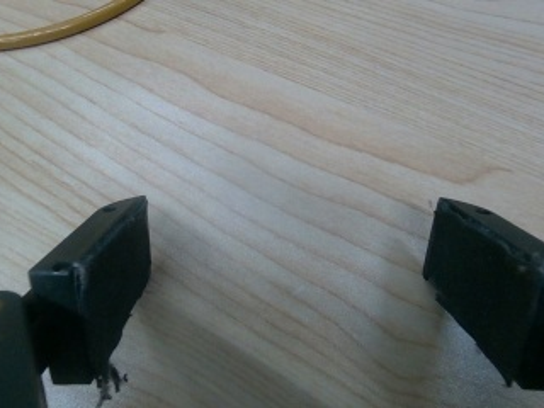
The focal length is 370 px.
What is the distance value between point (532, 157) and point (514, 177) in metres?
0.01

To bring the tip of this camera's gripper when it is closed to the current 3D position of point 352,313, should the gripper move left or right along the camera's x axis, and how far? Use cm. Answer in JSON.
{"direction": "right", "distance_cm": 1.9}

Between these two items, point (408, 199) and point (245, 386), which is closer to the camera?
point (245, 386)

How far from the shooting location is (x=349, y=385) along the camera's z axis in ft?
0.30

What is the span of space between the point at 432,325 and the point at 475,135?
6.9cm

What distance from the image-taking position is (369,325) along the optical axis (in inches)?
3.89

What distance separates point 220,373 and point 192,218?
44mm

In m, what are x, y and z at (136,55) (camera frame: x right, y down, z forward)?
(-0.053, -0.059, 0.142)

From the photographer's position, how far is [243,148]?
4.85 inches

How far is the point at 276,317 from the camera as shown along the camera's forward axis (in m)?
0.10

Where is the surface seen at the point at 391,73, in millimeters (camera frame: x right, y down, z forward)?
(45, -49, 142)

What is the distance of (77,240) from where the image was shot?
6.7 cm

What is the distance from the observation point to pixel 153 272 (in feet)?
0.34

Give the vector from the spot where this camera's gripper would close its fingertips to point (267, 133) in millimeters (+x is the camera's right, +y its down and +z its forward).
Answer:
(-4, -31, 14)

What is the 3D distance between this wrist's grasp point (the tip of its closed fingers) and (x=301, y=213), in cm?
0.7

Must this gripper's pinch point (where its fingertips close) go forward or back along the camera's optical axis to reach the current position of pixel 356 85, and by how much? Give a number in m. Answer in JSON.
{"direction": "forward", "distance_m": 0.026}

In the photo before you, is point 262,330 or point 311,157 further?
point 311,157

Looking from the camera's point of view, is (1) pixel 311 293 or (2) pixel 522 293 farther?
(1) pixel 311 293

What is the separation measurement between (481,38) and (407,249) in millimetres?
102

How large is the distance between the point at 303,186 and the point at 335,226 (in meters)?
0.02

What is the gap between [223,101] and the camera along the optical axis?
0.13m

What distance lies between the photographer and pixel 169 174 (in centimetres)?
11.7

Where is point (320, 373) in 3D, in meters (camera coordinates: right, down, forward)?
(0.012, 0.042, 0.093)

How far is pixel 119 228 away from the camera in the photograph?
74 mm

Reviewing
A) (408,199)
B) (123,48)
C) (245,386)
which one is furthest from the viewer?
(123,48)

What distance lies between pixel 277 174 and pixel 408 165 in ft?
0.14

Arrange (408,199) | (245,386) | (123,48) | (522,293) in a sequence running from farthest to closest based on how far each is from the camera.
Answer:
1. (123,48)
2. (408,199)
3. (245,386)
4. (522,293)
